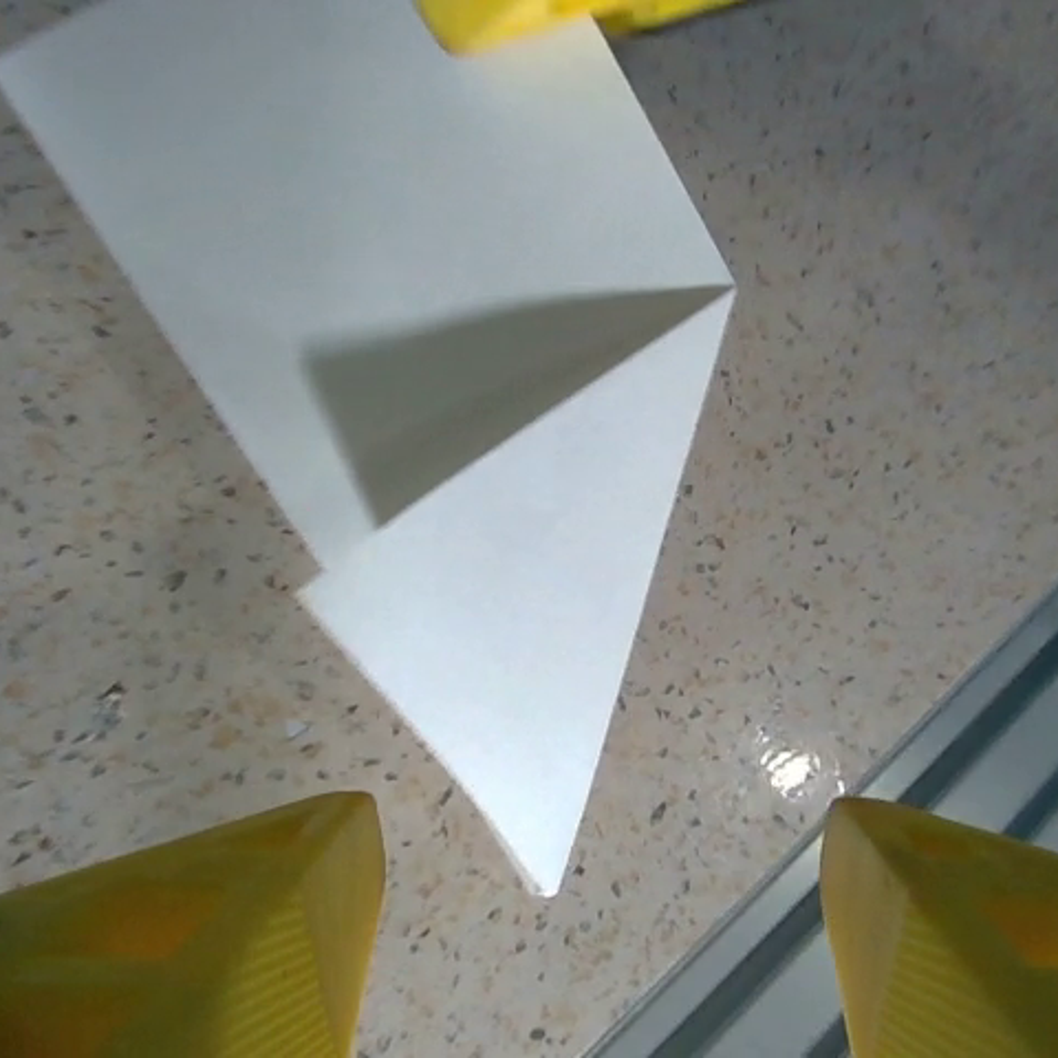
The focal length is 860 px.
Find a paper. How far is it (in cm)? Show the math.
Location: (435, 274)
Endpoints: (267, 480), (699, 224)
Size in the image = √((699 - 267)² + (480 - 224)²) = 502 px
Physical size ≈ 9.4 cm
Depth = focal length · physical size / size in the image = 860 · 9.4 / 502 = 16.1 cm
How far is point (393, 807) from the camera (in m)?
0.18
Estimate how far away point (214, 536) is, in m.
0.18
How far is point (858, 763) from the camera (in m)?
0.22
